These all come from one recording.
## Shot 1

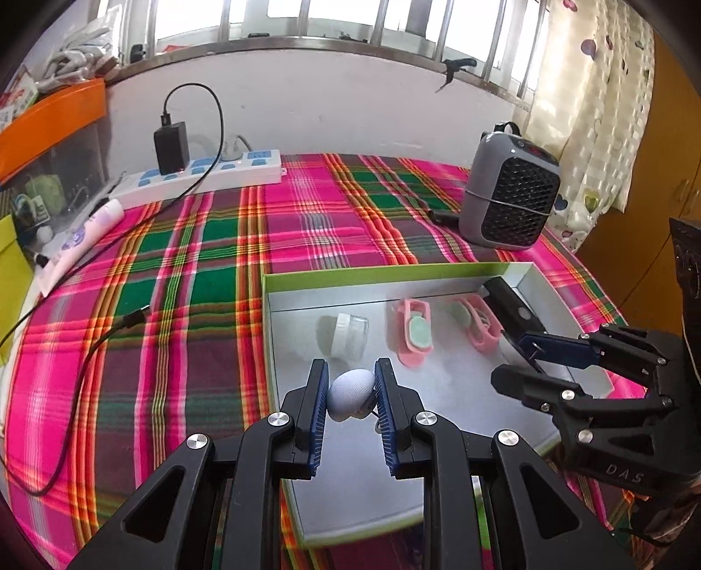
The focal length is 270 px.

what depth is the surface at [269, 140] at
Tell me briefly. 0.424 metres or so.
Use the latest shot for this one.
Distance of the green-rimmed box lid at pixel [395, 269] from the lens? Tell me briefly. The green-rimmed box lid at pixel [395, 269] sits about 0.179 metres away.
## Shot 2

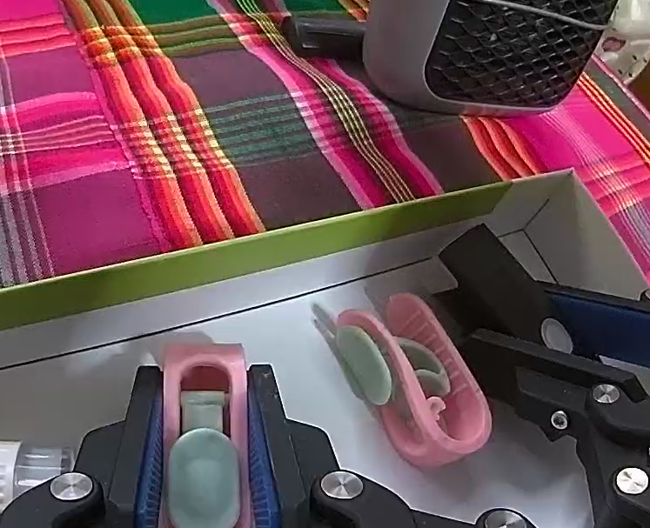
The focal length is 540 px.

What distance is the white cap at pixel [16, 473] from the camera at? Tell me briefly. The camera is 0.084 metres from the white cap at pixel [16, 473].
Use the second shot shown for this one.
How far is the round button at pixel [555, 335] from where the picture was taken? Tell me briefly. Roughly 0.147 metres.
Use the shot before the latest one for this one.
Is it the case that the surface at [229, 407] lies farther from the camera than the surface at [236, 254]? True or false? False
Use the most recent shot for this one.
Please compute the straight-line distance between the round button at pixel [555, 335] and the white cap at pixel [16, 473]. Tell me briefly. That's roughly 0.141 metres.
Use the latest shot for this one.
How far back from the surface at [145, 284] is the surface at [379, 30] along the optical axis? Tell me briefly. The surface at [379, 30] sits 0.082 metres further back.
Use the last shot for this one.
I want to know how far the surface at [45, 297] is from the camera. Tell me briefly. Maybe 0.098 metres.
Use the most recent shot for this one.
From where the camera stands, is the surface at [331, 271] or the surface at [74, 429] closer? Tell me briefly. Closer: the surface at [74, 429]
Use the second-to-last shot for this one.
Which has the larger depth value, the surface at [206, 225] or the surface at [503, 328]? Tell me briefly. I think the surface at [206, 225].
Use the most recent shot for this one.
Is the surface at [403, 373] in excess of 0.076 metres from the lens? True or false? True
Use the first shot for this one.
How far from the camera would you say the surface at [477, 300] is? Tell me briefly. 0.196 metres from the camera.
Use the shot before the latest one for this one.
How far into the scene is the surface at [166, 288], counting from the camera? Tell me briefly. The depth is 0.183 metres.
